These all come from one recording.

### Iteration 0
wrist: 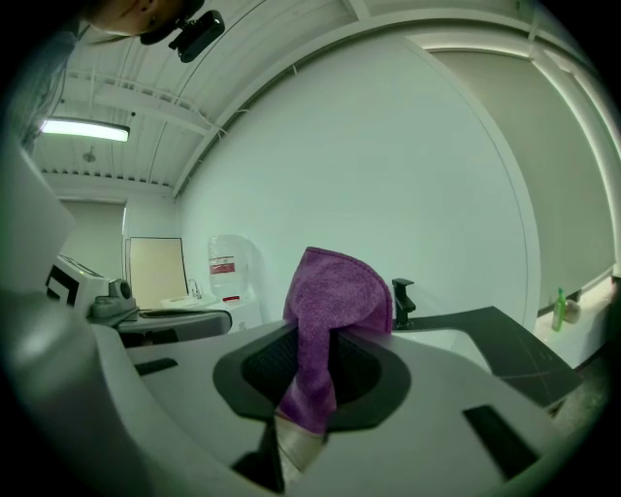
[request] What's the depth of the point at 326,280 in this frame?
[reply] 102 mm
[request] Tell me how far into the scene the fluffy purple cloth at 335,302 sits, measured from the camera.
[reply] 94 mm
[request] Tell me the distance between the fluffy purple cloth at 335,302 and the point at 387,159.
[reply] 725 mm
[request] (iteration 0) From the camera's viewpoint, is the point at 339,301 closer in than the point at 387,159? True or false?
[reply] True
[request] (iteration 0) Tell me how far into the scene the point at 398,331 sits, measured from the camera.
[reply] 450 mm

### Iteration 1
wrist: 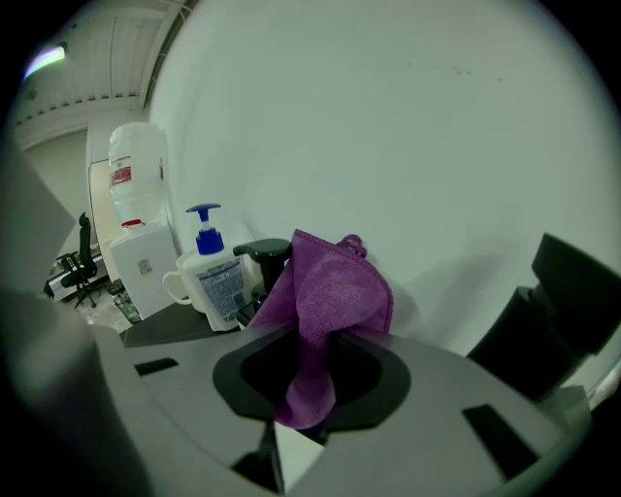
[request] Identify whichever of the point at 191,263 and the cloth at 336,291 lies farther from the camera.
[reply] The point at 191,263
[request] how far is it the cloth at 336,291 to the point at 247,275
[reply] 147 mm
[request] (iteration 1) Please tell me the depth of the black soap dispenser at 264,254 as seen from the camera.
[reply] 114 mm
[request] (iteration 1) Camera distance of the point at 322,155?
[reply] 104 mm
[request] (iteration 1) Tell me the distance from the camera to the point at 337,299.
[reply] 93 mm
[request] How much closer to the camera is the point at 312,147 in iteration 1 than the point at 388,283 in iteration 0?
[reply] 474 mm
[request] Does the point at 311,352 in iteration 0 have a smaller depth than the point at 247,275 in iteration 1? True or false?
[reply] True
